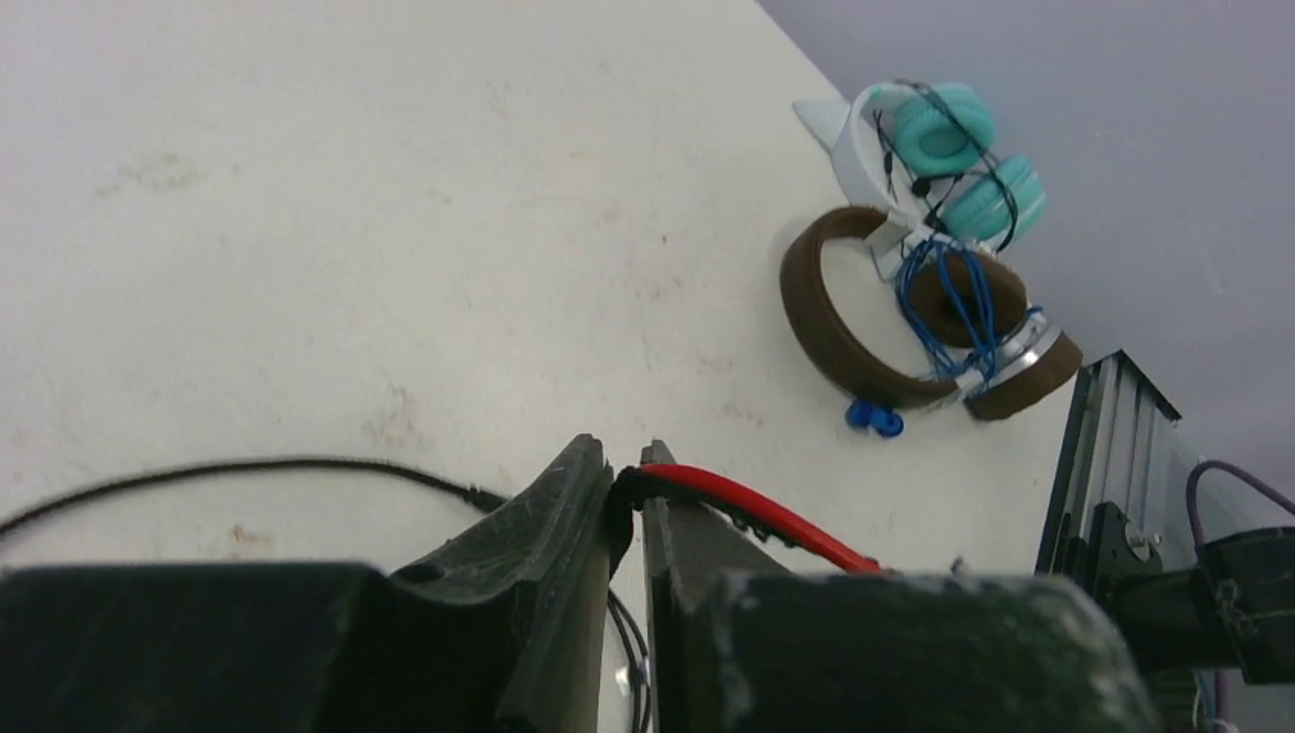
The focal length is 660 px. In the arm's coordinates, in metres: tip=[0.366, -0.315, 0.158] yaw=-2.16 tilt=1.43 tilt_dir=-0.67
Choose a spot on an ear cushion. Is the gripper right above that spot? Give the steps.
Ear cushion: at (929, 297)
Going straight down, the gripper lands at: (445, 578)
Error right in the image ≈ 0.303 m
Error up in the image ≈ 0.230 m
Image right, in the arm's axes = (cos(yaw), sin(yaw)) = (cos(-2.16), sin(-2.16)) = (-0.556, -0.831)
Image up, in the arm's axes = (-sin(yaw), cos(yaw)) = (0.831, -0.556)
Move = error right × image right + error up × image up = 0.303 × (-0.556, -0.831) + 0.230 × (0.831, -0.556) = (0.023, -0.380) m
Target = tip + move = (0.366, -0.315) + (0.023, -0.380) = (0.389, -0.695) m
Length of the move = √(0.023² + (-0.380)²) = 0.381 m
Lined up (within 0.02 m)? 0.381 ≥ 0.02, so no
